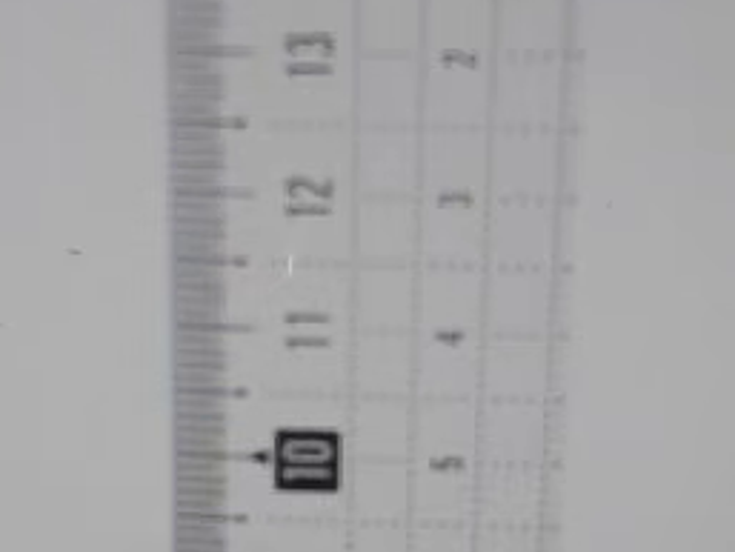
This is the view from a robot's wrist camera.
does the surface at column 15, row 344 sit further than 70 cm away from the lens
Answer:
No
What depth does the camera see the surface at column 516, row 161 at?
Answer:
10.3 cm
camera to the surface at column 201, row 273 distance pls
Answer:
10.5 cm
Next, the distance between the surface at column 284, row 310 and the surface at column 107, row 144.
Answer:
44.1 cm
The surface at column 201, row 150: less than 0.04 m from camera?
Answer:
No
